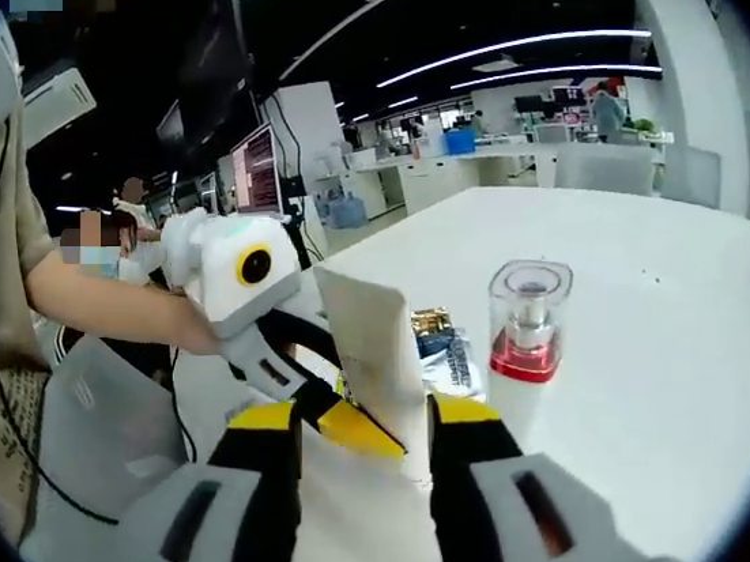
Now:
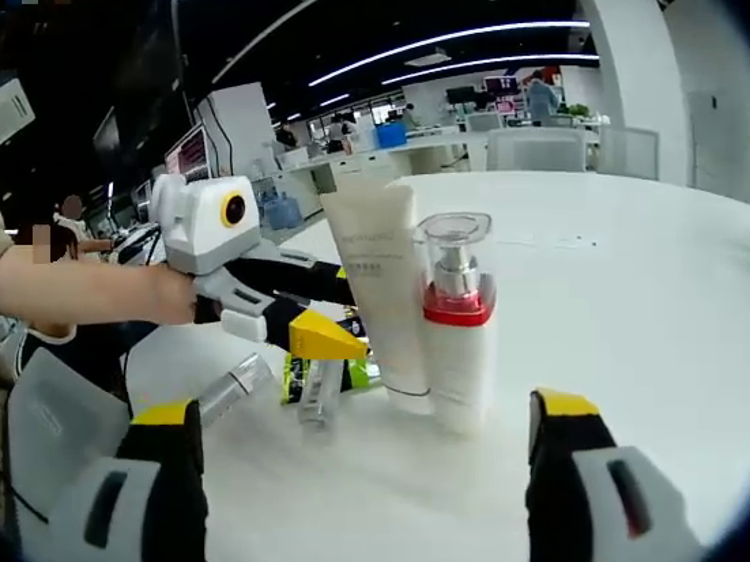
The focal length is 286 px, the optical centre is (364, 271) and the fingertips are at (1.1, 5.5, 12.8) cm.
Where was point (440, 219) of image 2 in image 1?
[519, 268]
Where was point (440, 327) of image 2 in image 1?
[506, 379]
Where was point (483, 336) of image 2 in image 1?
[547, 393]
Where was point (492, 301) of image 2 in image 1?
[558, 357]
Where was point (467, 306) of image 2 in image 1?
[535, 363]
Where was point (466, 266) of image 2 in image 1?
[540, 322]
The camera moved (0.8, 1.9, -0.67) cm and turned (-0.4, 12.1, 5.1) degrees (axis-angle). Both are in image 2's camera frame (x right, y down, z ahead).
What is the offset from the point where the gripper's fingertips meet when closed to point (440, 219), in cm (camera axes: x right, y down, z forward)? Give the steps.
In image 1: (519, 268)
Lens distortion: large, but it has little effect on this depth
Without the rotation = (519, 268) rotated by (0.4, -12.1, -5.1) degrees = (447, 256)
Disparity in y = 256 - 219 = 37 px
Pixels from centre = 256 - 271 = -15 px
Depth = (focal length · move down - pixels from centre · move ahead) / disparity = (286 · 1.9 - (-15) · (-0.67)) / 37 = (543.4 - 10.05) / 37 = 533.35 / 37 = 14.4 cm
Right of the camera ≈ 4.0 cm
Down from the camera ≈ -2.7 cm
From the fingertips = (right, down, depth) - fingertips = (4.0, -2.7, 14.4) - (1.1, 5.5, 12.8) = (2.9, -8.2, 1.6) cm
Between the fingers? no
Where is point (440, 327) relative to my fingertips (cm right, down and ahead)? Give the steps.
In image 1: (506, 379)
Lens distortion: too large to triangulate
Estimated depth ≈ 14.5 cm
Right of the camera ≈ 4.0 cm
Down from the camera ≈ 2.9 cm
From the fingertips = (right, down, depth) - fingertips = (4.0, 2.9, 14.5) - (1.1, 5.5, 12.8) = (2.9, -2.6, 1.7) cm
Between the fingers? no
